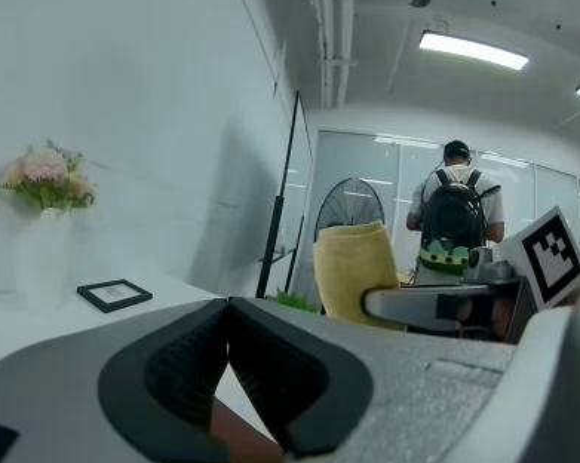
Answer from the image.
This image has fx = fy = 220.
Which is closer to where the photo was taken from, the spot at pixel column 290, row 95 or the white vase located at column 45, row 260?
The white vase located at column 45, row 260.
Camera distance of the spot at pixel column 380, row 83? Measure in inches. Round it.
115 inches.
please estimate depth for the spot at pixel column 95, row 14
Measure in inches. Round it.
9 inches.
i need the depth for the spot at pixel column 245, row 92
Measure in inches. Round it.
44 inches.
What's the distance between the spot at pixel column 245, row 92 and the white vase located at column 45, row 260? Measure in inches. Round it.
49 inches.
Which is farther out, the spot at pixel column 171, row 239 or the spot at pixel column 95, row 238?
The spot at pixel column 171, row 239.
Could you estimate how far the spot at pixel column 74, row 275 is from the camera? Measure in inches. Round it.
15 inches.
